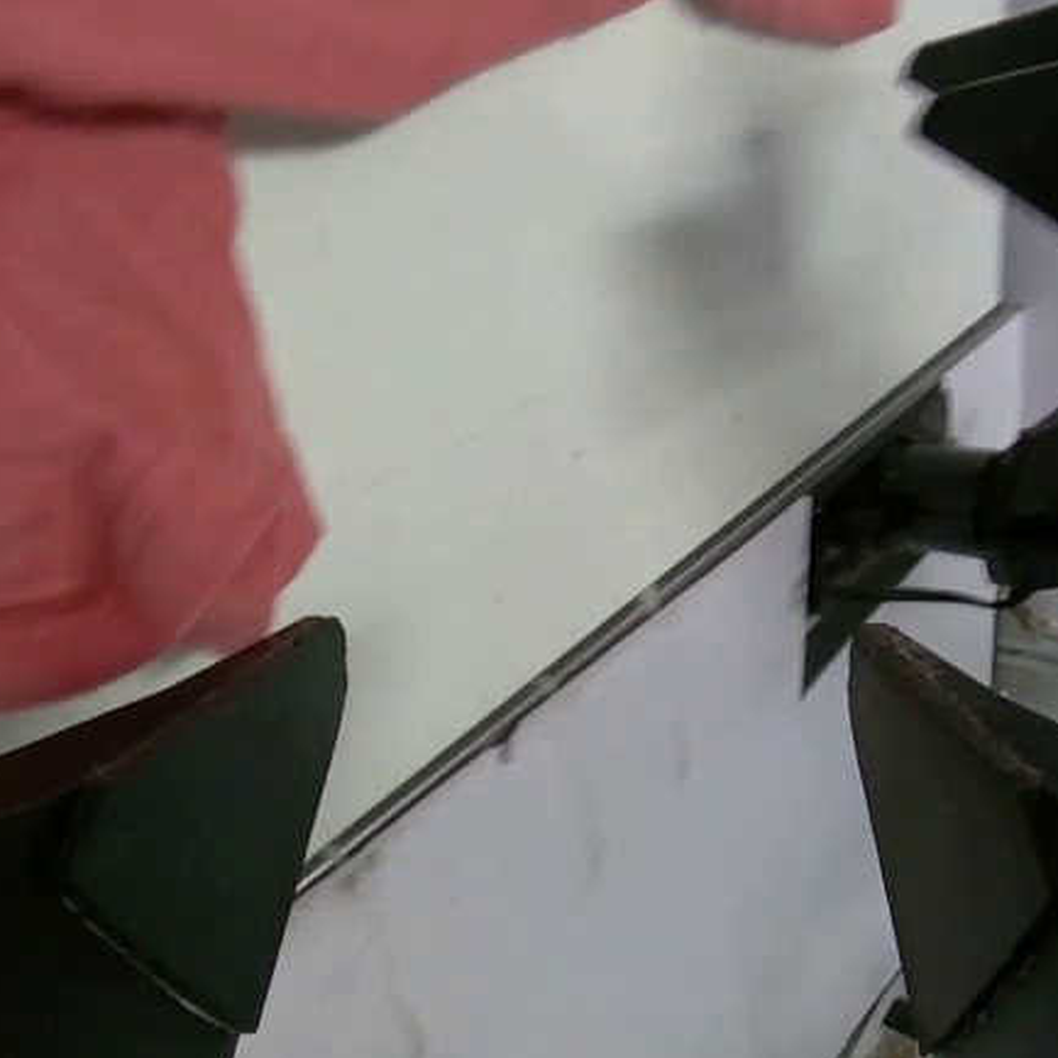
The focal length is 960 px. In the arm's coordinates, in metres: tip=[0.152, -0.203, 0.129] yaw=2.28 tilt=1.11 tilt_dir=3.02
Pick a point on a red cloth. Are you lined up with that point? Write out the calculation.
Red cloth: pixel (89, 507)
Going straight down, the gripper lands at: (213, 551)
Error right in the picture ≈ -0.025 m
Error up in the picture ≈ 0.014 m
Picture right, in the arm's axes = (cos(yaw), sin(yaw)) = (cos(2.28), sin(2.28)) = (-0.651, 0.759)
Picture up, in the arm's axes = (-sin(yaw), cos(yaw)) = (-0.759, -0.651)
Move = error right * picture right + error up * picture up = -0.025 * (-0.651, 0.759) + 0.014 * (-0.759, -0.651) = (0.006, -0.028) m
Goal = tip + move = (0.152, -0.203) + (0.006, -0.028) = (0.158, -0.231) m
Length of the move = sqrt(0.006^2 + (-0.028)^2) = 0.029 m
Lined up (within 0.02 m)? 0.029 >= 0.02, so no
